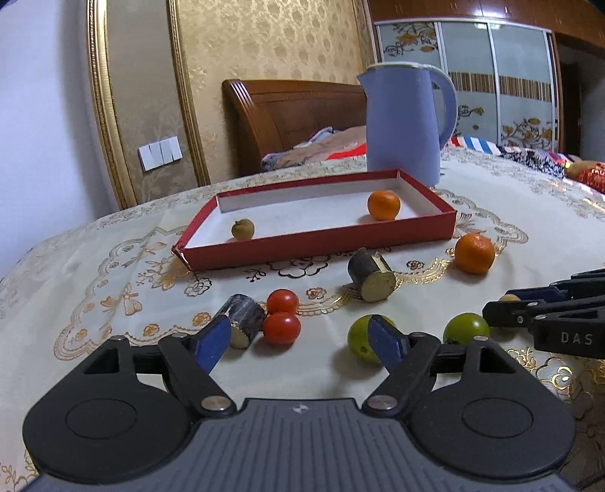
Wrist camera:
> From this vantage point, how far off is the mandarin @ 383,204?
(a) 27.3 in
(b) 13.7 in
(b)
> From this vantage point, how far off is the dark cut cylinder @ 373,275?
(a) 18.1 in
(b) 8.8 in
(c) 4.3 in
(b)
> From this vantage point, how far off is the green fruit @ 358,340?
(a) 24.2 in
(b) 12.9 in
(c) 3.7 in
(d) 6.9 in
(d)
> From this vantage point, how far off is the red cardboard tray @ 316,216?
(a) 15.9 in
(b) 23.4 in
(a)
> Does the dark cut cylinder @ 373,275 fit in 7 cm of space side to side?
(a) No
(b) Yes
(b)
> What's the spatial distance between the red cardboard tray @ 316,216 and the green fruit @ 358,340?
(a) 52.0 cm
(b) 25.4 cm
(b)
